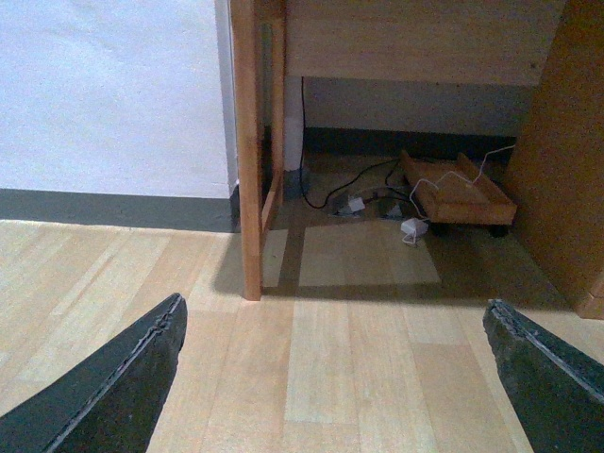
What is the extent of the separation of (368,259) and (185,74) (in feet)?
2.14

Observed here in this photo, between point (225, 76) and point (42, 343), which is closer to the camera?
point (42, 343)

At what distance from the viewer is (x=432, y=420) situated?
607 millimetres

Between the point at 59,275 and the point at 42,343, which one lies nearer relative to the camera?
the point at 42,343

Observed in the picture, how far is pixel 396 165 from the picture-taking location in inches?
63.19

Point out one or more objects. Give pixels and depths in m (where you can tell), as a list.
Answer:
- low wooden trolley (460, 197)
- bench leg (247, 142): 0.669 m
- white cable (453, 173)
- white wall (105, 94)
- floor (321, 378): 0.673 m

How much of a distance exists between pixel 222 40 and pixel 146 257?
0.57 metres

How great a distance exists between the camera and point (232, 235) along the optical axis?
108.3cm

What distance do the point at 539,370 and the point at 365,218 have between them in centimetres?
113.4

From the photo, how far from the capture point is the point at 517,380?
8.6 centimetres

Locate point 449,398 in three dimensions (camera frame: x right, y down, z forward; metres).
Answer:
(0.254, 0.287, 0.642)

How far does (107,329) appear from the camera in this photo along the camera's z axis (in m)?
0.76

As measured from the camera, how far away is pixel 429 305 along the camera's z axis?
0.85 meters

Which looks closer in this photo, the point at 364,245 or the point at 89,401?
the point at 89,401

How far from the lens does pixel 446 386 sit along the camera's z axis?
0.67 metres

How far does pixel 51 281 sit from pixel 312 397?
672 mm

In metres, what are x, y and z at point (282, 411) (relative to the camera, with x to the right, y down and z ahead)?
(-0.031, 0.295, 0.617)

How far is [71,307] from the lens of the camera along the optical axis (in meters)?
0.81
